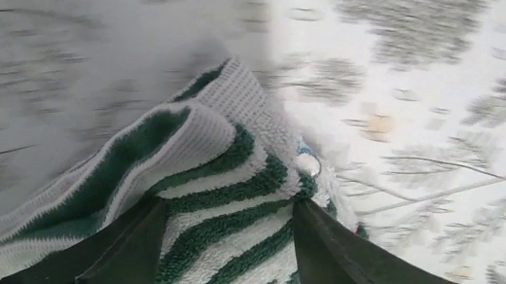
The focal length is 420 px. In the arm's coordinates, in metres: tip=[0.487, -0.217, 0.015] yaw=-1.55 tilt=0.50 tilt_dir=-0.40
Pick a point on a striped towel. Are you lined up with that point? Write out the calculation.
Striped towel: pixel (214, 154)
Spot straight below the gripper: (228, 202)
Error right in the image ≈ -0.006 m
Error up in the image ≈ 0.024 m
Image right, in the arm's axes = (cos(yaw), sin(yaw)) = (cos(-1.55), sin(-1.55)) = (0.021, -1.000)
Image up, in the arm's axes = (-sin(yaw), cos(yaw)) = (1.000, 0.021)
Move = error right × image right + error up × image up = -0.006 × (0.021, -1.000) + 0.024 × (1.000, 0.021) = (0.024, 0.007) m
Target = tip + move = (0.487, -0.217) + (0.024, 0.007) = (0.511, -0.210) m
Length of the move = √(0.024² + 0.007²) = 0.025 m
Lined up (within 0.02 m)? 0.025 ≥ 0.02, so no
